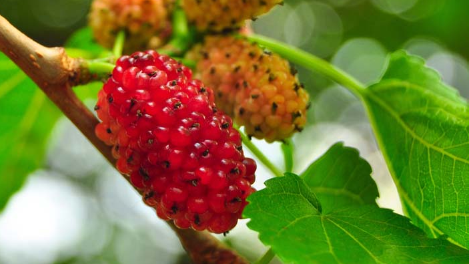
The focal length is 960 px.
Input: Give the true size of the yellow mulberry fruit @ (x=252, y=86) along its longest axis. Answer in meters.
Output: Looks like 0.018 meters.
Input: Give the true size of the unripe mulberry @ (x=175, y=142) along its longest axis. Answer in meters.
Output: Looks like 0.024 meters.
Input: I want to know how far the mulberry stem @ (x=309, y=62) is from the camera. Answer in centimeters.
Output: 13.7 centimeters or so.
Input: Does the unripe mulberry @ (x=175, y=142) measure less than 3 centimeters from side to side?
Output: yes
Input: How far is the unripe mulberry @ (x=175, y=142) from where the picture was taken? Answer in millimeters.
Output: About 112 millimeters from the camera.
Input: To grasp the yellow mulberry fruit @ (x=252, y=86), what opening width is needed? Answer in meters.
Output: My estimate is 0.010 meters.
